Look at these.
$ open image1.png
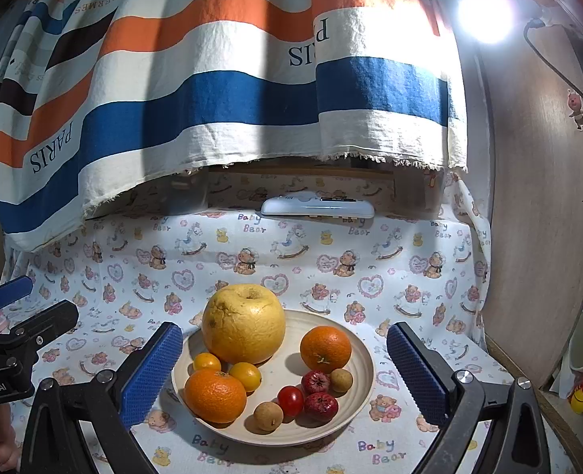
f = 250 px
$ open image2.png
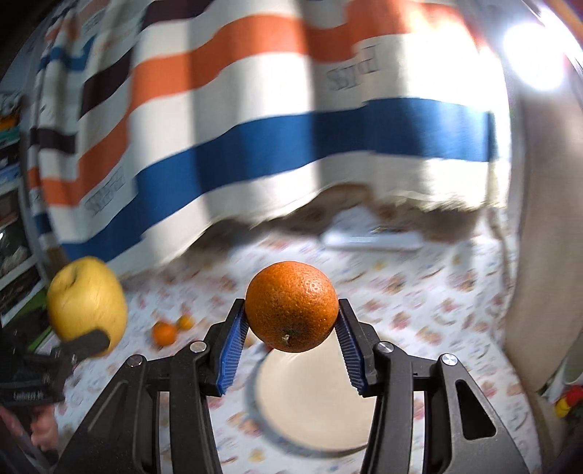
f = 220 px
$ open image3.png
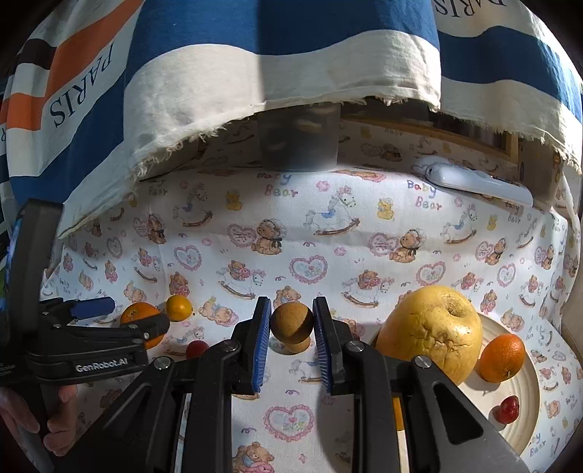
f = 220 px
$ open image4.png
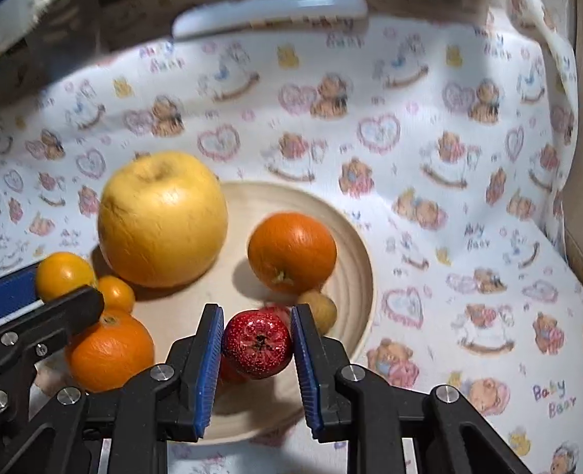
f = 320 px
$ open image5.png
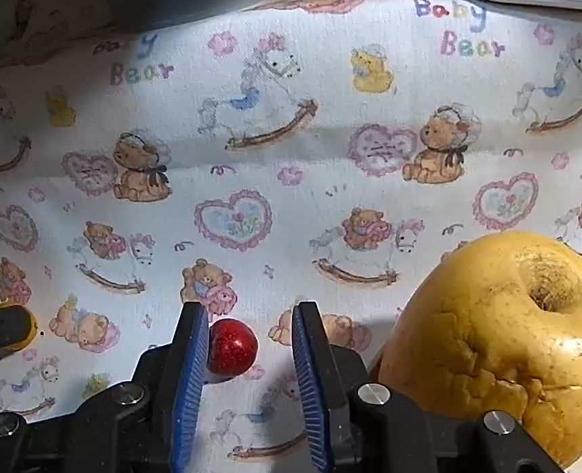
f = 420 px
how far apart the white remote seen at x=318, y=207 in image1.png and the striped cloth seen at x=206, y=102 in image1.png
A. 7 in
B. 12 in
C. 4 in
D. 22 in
A
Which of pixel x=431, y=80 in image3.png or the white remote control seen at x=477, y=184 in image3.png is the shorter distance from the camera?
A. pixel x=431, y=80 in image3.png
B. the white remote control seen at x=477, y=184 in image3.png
A
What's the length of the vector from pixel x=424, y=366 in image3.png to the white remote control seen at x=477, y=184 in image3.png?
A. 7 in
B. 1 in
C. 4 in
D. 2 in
A
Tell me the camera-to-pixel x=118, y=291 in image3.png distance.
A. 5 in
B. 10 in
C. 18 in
B
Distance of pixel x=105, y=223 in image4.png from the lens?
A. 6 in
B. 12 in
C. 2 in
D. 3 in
A
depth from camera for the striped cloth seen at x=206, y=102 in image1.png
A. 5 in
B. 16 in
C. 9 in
C
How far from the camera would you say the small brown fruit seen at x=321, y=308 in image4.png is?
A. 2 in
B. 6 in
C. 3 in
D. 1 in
B
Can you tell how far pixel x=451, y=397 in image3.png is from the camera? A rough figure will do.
2 in
